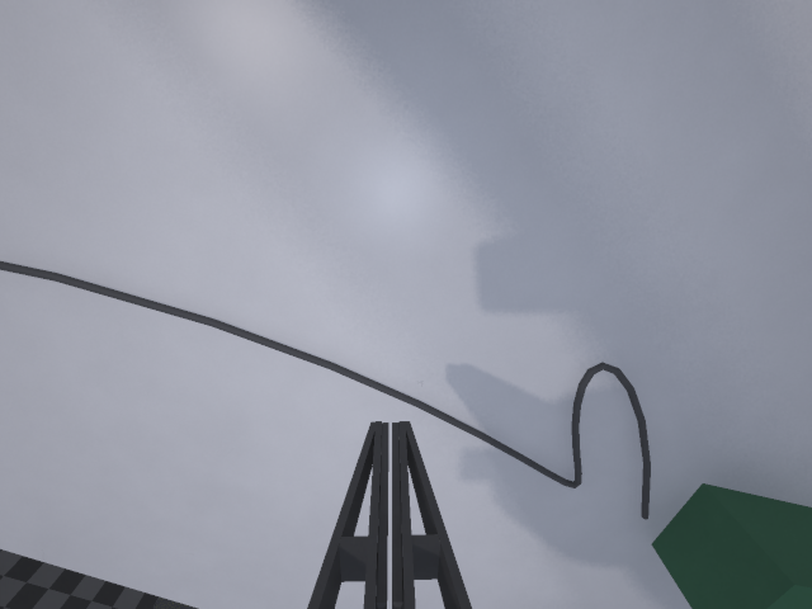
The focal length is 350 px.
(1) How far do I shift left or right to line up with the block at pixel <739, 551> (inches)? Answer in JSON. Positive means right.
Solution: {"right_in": 6.1}
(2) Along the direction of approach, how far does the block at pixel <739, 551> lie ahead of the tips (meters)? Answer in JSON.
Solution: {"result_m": 0.029}
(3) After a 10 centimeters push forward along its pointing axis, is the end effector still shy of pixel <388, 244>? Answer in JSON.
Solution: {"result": false}
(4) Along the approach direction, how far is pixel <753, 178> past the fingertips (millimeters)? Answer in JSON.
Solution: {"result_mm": 59}
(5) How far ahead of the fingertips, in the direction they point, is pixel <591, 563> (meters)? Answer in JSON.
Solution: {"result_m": 0.059}
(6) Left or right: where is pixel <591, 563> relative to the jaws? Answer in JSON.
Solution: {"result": "right"}
